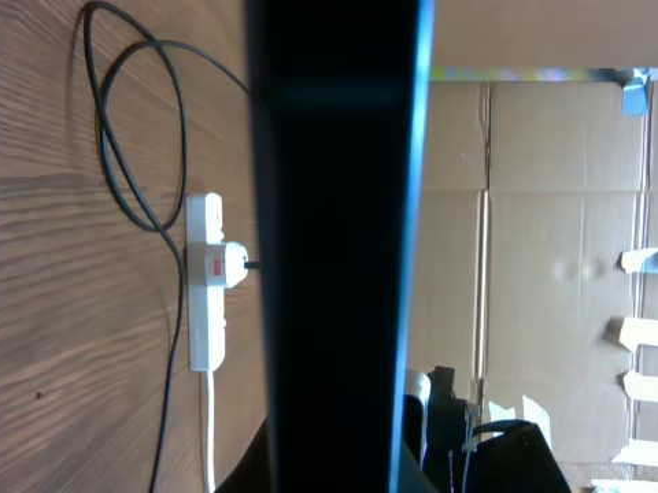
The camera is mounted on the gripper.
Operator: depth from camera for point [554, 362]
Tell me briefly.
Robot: 35.1 inches, roughly.
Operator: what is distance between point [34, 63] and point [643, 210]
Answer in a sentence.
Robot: It's about 38.6 inches.
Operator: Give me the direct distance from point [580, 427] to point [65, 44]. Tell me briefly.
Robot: 41.4 inches or so.
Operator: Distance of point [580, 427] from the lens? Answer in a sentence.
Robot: I'd say 35.5 inches.
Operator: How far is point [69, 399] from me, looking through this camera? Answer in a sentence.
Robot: Point [69, 399] sits about 11.9 inches away.
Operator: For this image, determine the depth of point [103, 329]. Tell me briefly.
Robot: Approximately 13.5 inches.
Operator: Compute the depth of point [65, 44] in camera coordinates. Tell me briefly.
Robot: Looks like 11.7 inches.
